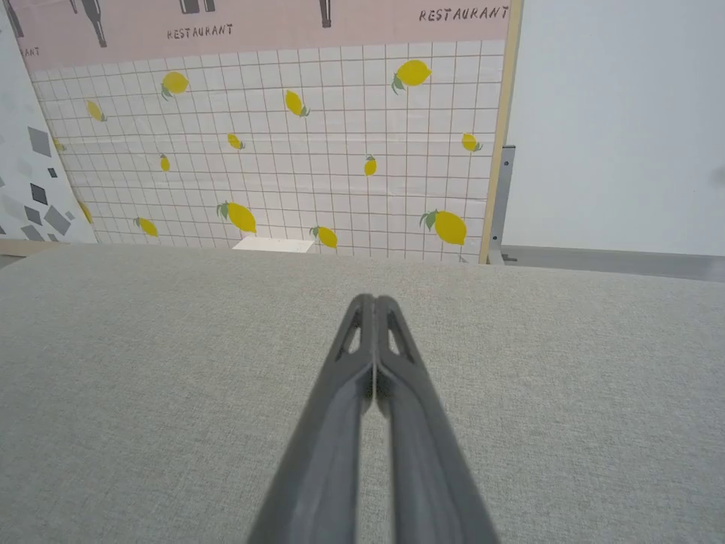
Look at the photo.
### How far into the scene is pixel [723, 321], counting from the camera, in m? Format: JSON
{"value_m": 0.344}

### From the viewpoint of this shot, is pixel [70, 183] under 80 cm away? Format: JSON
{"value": false}

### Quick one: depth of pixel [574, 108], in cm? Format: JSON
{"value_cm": 93.1}

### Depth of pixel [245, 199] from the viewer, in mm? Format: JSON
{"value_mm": 1047}

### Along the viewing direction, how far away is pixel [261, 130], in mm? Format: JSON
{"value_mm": 937}

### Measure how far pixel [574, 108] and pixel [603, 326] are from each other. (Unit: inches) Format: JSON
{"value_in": 32.1}

